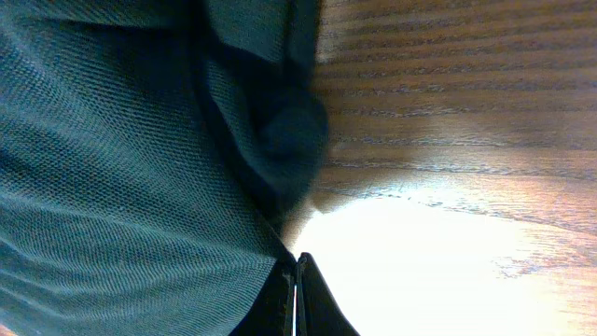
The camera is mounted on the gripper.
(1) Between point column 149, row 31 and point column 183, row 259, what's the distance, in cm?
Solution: roughly 7.8 cm
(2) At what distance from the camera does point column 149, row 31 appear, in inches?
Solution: roughly 3.5 in
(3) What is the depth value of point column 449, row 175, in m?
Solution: roughly 0.091 m
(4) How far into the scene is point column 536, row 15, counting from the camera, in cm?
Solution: roughly 7.1 cm
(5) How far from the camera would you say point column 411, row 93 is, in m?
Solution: roughly 0.085 m
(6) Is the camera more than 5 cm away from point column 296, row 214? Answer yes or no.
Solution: yes
